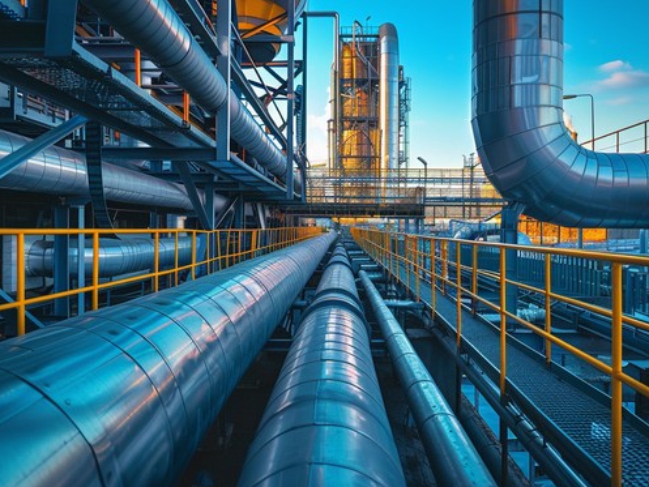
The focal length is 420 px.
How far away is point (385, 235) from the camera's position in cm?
1123

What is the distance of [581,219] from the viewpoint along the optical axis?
7585mm

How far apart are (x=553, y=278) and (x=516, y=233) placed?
5.20 feet

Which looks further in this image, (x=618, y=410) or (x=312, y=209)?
(x=312, y=209)

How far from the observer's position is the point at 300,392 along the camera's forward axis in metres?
2.16

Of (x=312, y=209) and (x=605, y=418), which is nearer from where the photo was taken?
(x=605, y=418)

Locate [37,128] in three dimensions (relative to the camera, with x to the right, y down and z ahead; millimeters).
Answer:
(-4812, -1929, 7209)

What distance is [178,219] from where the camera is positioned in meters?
15.4

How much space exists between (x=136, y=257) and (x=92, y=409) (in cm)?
769

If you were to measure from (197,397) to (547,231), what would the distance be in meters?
28.9

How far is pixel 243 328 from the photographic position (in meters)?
3.32

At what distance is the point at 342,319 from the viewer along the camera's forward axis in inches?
153

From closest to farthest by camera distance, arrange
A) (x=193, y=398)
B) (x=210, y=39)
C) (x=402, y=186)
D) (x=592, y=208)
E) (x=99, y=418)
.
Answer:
1. (x=99, y=418)
2. (x=193, y=398)
3. (x=210, y=39)
4. (x=592, y=208)
5. (x=402, y=186)

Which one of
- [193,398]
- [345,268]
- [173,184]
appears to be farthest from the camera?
[173,184]

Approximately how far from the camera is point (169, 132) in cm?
647

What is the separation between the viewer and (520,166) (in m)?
7.02

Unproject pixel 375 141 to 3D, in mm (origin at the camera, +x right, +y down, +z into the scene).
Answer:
(3390, -6685, 27192)

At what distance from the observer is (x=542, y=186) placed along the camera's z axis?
7055mm

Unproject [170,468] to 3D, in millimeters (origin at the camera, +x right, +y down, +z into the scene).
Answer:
(-689, 1010, 1894)

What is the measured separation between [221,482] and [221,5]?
6804 mm

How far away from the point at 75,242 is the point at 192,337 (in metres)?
6.63

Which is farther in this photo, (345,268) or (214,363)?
(345,268)

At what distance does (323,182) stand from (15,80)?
1777 cm
